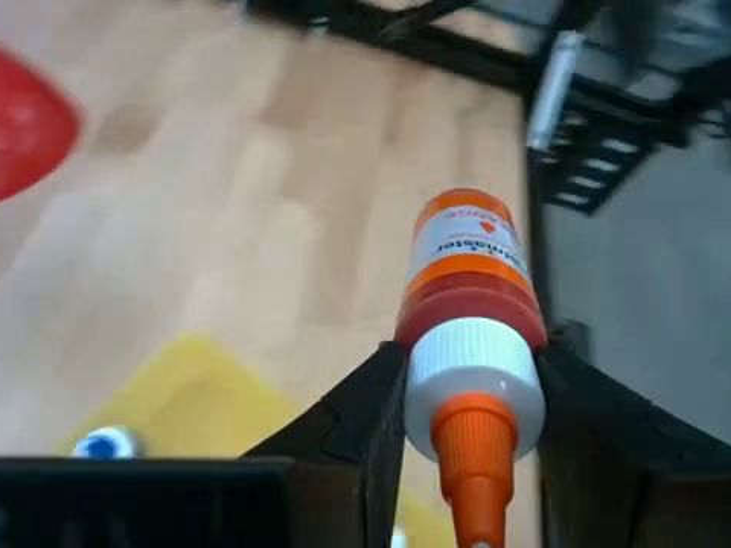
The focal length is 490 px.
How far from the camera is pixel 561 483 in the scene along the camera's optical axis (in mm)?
72

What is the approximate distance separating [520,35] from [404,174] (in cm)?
40.3

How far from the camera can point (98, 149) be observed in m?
0.507

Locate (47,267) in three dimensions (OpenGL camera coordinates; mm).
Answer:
(-263, 6, -434)

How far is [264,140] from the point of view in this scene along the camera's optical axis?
562mm

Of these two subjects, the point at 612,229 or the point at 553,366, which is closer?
the point at 553,366

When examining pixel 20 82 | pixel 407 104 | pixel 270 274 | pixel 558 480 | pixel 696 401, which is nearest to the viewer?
pixel 558 480

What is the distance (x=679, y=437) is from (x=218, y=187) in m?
0.503

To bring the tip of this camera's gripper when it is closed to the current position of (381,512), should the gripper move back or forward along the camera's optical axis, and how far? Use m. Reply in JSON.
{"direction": "back", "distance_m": 0.036}

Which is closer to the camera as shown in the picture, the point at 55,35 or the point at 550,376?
the point at 550,376

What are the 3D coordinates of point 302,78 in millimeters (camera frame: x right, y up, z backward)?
(-78, 246, -631)

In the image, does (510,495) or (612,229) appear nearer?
(510,495)

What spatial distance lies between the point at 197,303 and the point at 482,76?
528 mm

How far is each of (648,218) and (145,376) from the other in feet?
6.853

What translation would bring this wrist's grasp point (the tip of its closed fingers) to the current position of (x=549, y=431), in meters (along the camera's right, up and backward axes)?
(0.008, -0.004, 0.035)

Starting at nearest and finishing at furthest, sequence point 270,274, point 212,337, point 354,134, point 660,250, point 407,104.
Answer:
1. point 212,337
2. point 270,274
3. point 354,134
4. point 407,104
5. point 660,250

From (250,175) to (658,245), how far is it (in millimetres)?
1885

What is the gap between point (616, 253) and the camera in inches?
71.06

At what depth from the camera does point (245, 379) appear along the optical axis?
16.47 inches

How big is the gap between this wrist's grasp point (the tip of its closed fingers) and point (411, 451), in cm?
33.4

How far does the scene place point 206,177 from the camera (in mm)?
518

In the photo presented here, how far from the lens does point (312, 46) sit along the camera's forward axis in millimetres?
669

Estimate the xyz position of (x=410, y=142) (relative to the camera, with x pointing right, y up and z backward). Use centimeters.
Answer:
(5.7, 16.5, -61.6)

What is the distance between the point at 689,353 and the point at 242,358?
5.708 ft

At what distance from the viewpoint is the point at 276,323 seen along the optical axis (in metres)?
0.450

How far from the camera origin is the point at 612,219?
1.903 metres

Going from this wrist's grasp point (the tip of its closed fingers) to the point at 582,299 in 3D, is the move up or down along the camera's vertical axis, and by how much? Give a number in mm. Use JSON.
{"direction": "down", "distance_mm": 67}
